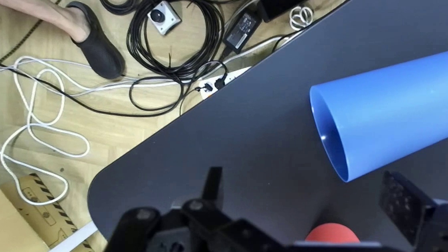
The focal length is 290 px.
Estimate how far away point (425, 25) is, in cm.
27.2
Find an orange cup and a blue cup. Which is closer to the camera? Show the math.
Orange cup: at (332, 234), depth ~ 29.6 cm
Blue cup: at (415, 100), depth ~ 22.2 cm
Comparison: 22.2 < 29.6
Closer: blue cup
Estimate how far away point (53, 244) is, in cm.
113.1
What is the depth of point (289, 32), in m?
0.988
